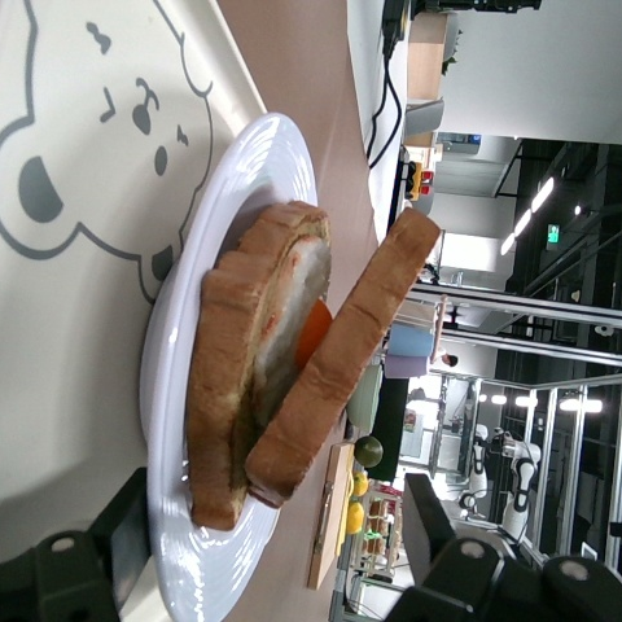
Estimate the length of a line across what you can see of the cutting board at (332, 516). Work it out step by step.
Actual size ≈ 24.0 cm
Endpoints: (322, 582), (343, 444)
Size in the image = √((343 − 322)² + (582 − 444)²) = 140 px
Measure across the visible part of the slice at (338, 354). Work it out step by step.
Actual size ≈ 1.7 cm
Endpoints: (321, 344), (362, 370)
Size in the image = √((362 − 321)² + (370 − 344)²) = 49 px
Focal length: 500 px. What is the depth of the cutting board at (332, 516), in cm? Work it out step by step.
Distance = focal length × actual size ÷ size in the image = 500 × 24.0 ÷ 140 = 85.7 cm
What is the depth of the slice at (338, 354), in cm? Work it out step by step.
Distance = focal length × actual size ÷ size in the image = 500 × 1.7 ÷ 49 = 17.3 cm
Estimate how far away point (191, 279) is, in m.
0.151
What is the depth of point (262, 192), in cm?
21.3
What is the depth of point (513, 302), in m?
1.367
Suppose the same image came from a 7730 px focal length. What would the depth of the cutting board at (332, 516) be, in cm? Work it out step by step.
Distance = focal length × actual size ÷ size in the image = 7730 × 24.0 ÷ 140 = 1325.1 cm
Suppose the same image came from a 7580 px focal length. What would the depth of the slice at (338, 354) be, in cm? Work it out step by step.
Distance = focal length × actual size ÷ size in the image = 7580 × 1.7 ÷ 49 = 263.0 cm
